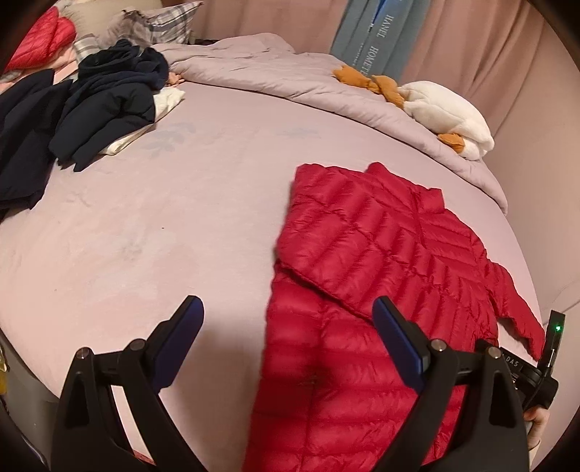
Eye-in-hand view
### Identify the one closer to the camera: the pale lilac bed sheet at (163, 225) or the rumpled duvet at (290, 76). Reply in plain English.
Going with the pale lilac bed sheet.

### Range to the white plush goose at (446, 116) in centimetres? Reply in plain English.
About 61.3 centimetres.

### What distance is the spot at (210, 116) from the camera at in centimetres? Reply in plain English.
It's roughly 45.1 centimetres from the lens.

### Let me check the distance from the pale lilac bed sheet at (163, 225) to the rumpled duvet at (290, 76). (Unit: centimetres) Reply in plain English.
That's roughly 64.9 centimetres.

